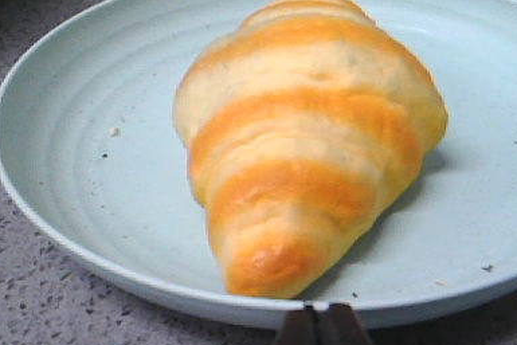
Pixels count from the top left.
**Tell me how wide the bread is.**
0.076 metres

**What's the depth to the bread?**
0.175 metres

